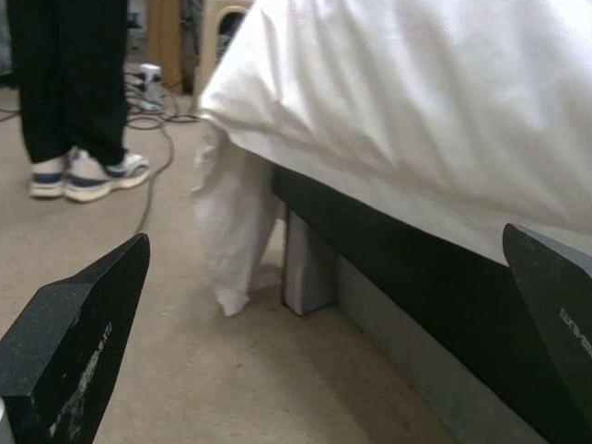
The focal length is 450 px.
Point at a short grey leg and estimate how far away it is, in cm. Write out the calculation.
Location: (307, 266)
Edge pixels: (283, 263), (336, 263)
Apparent span = 336 - 283 = 53 px
Actual span ≈ 10.8 cm
Distance from the camera = focal length * actual span / apparent span = 450 * 10.8 / 53 = 91.7 cm
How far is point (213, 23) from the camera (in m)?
1.914
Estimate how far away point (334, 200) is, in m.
0.685
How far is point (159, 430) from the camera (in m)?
0.663
